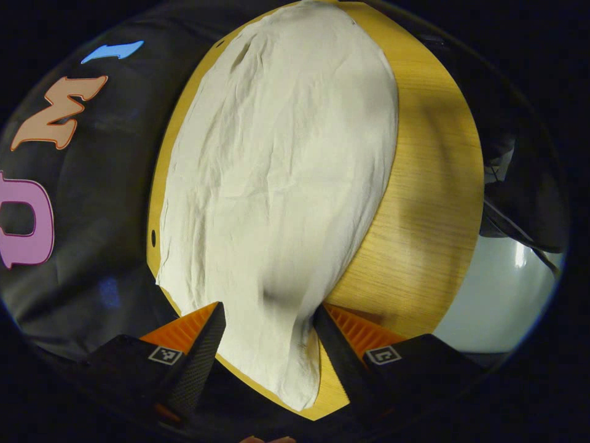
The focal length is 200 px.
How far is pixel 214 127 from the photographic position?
224 millimetres

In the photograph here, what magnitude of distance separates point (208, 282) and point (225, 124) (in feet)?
0.755

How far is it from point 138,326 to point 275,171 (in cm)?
72.4

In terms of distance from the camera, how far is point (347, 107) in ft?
0.390

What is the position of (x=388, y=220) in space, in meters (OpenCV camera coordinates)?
(0.057, -0.001, 0.110)

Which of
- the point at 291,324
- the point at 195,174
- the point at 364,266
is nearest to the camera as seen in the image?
the point at 364,266

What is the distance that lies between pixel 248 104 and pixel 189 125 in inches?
8.31

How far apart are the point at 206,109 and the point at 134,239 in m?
0.512

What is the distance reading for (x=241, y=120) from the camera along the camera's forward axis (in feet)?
0.636

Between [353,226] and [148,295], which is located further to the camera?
[148,295]

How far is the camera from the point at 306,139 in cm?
14.0

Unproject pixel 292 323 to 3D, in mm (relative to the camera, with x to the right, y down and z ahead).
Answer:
(0, 94, 142)

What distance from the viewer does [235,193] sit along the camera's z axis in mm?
190

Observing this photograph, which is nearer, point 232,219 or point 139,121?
point 232,219

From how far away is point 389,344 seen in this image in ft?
0.232

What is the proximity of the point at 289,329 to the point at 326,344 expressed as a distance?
51 mm

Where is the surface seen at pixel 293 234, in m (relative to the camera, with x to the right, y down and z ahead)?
(-0.001, 0.011, 0.145)

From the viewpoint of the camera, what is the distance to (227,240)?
19.7 centimetres

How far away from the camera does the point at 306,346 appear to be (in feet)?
0.426

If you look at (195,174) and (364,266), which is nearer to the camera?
(364,266)

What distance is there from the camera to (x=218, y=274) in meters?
0.208

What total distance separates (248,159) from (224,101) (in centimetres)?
14.3

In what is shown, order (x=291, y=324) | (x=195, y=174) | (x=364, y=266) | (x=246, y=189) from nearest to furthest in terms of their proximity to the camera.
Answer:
(x=364, y=266) → (x=291, y=324) → (x=246, y=189) → (x=195, y=174)
